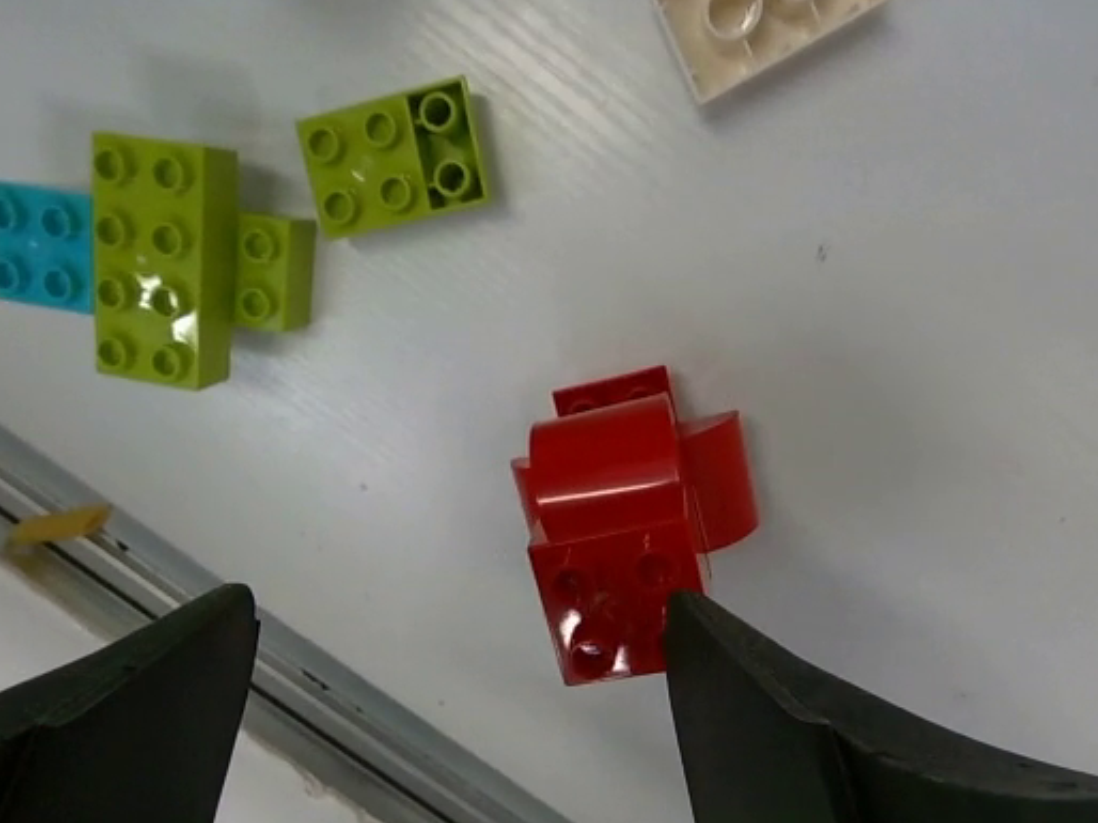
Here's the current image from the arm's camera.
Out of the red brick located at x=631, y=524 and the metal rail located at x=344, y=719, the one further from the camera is the metal rail.
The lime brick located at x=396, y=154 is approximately 0.030 meters in width.
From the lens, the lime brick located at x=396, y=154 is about 0.218 meters away.
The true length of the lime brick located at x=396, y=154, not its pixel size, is 0.047 meters.
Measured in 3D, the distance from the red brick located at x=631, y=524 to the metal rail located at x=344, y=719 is 0.176 meters.
